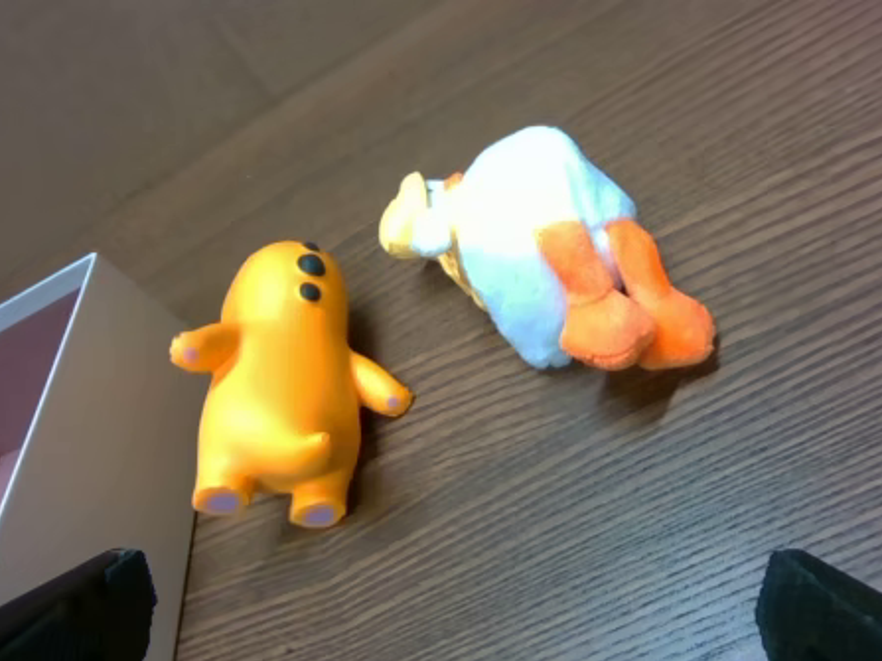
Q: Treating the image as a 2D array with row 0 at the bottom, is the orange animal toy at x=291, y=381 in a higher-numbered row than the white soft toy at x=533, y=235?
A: No.
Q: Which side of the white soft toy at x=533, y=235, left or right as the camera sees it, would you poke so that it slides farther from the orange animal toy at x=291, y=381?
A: Left.
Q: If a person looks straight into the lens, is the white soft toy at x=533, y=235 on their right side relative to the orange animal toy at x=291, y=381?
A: No.
